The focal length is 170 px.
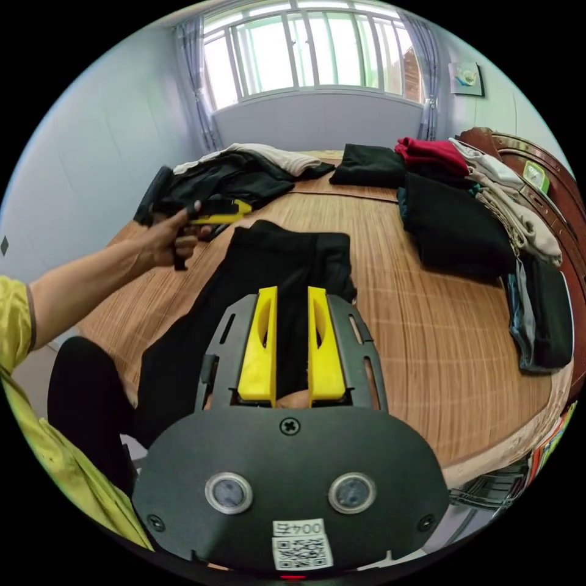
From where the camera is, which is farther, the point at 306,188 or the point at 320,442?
the point at 306,188

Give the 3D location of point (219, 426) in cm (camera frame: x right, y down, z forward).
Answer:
(-2.4, 4.0, 4.3)

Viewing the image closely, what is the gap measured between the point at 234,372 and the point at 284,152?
2.823 feet

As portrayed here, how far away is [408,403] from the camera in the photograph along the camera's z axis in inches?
7.54

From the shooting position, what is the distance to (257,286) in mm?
281

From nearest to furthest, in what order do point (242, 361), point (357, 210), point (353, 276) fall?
1. point (242, 361)
2. point (353, 276)
3. point (357, 210)

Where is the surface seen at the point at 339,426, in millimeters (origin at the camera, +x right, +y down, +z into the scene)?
(14, 40, 44)

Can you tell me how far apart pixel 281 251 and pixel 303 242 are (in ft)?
0.153

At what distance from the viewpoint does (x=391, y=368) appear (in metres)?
0.224

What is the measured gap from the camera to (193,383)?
8.37 inches

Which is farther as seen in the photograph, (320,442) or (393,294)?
(393,294)

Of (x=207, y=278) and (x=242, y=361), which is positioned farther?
(x=207, y=278)

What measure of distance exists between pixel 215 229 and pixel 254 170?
1.111 ft

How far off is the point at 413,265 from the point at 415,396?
0.273 meters

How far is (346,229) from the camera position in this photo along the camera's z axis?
16.33 inches

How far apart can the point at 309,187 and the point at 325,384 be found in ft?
2.277

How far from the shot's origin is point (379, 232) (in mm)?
399

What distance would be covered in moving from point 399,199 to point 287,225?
349 mm

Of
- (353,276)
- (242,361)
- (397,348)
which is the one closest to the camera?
(242,361)

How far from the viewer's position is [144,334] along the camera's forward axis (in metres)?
0.300

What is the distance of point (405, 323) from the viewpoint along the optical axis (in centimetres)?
26.2

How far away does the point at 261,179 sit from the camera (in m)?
0.552

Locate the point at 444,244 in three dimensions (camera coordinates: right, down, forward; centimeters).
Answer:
(31.2, -11.5, 26.8)
